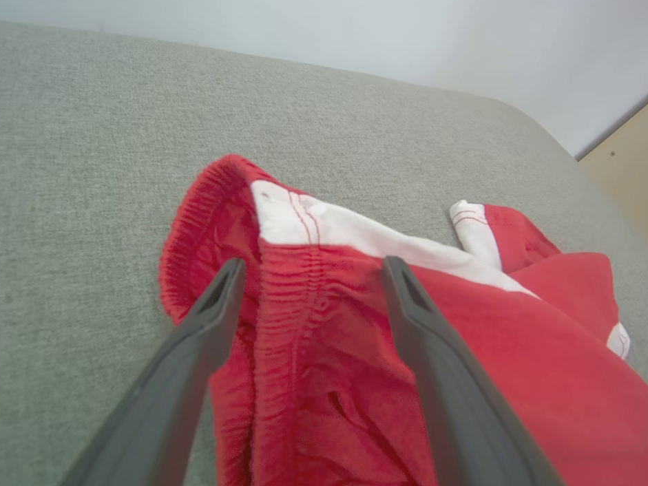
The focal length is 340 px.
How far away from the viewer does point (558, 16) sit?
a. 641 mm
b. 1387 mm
a. 641 mm
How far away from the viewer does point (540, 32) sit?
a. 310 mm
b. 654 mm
b. 654 mm
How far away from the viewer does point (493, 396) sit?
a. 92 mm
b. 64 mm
b. 64 mm
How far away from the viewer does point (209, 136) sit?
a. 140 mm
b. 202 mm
b. 202 mm
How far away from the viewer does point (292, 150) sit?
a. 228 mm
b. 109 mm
a. 228 mm
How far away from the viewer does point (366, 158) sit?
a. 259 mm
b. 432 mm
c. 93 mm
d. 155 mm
a. 259 mm
